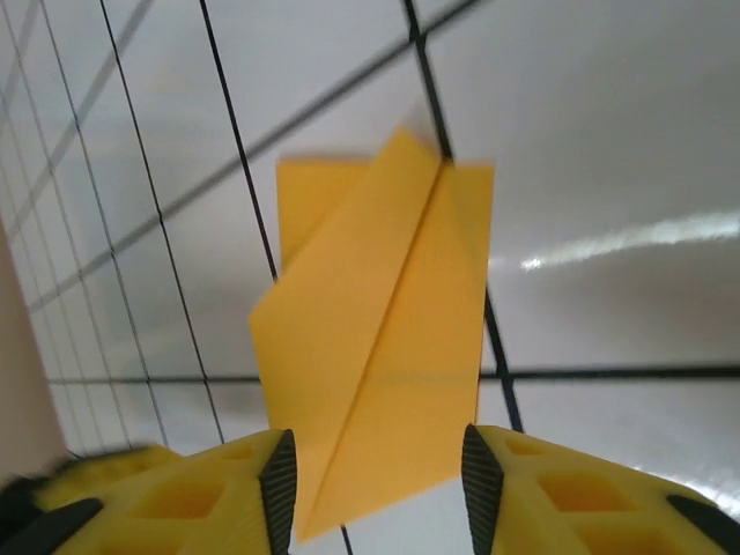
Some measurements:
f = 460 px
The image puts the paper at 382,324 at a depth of 16 centimeters.
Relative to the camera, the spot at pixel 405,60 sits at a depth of 13 centimeters.
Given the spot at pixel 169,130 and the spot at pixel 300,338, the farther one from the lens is the spot at pixel 169,130.
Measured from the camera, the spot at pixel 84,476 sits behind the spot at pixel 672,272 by 8 centimeters.
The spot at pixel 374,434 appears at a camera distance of 18 centimeters.
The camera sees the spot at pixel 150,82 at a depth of 24 centimeters.
